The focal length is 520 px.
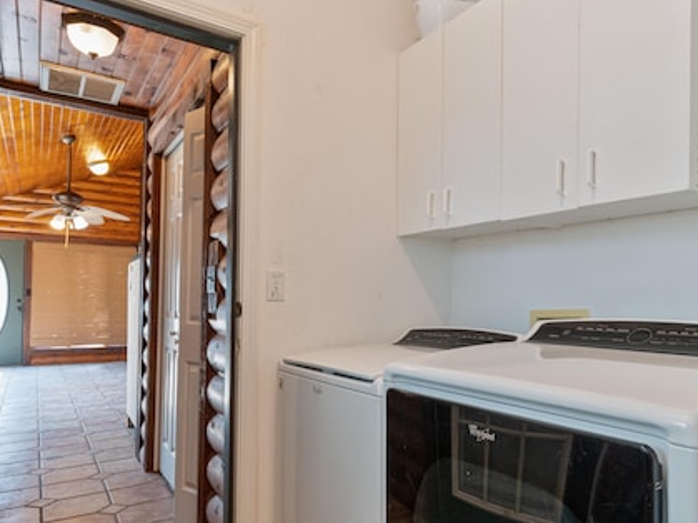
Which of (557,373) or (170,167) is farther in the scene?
(170,167)

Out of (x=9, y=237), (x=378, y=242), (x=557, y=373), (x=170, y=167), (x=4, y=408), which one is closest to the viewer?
(x=557, y=373)

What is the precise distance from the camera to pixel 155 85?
3.29 m

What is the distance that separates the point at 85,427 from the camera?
15.3 feet

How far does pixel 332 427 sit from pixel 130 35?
2196mm

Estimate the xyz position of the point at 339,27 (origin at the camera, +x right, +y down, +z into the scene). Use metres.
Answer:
(-0.03, -0.93, 2.18)

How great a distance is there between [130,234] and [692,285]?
30.5 feet

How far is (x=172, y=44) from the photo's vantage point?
282 cm

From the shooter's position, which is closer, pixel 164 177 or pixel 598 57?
pixel 598 57

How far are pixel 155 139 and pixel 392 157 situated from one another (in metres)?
1.86

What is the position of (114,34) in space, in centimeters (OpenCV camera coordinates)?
(-104, -102, 254)

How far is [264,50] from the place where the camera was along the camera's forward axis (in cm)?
200

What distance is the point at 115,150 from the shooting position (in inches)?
231

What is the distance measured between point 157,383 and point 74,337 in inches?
290

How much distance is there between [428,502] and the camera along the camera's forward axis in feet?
3.81

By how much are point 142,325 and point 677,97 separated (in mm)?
3483

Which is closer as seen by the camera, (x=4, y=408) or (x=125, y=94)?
(x=125, y=94)

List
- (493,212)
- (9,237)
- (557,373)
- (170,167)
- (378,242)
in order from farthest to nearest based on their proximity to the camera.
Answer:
(9,237) → (170,167) → (378,242) → (493,212) → (557,373)

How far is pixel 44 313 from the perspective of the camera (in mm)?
9467

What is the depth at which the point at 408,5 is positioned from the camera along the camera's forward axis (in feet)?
7.85

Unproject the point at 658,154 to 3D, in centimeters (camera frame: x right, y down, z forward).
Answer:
(81, -28, 132)

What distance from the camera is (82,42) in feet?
8.18

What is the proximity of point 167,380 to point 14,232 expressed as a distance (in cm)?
730
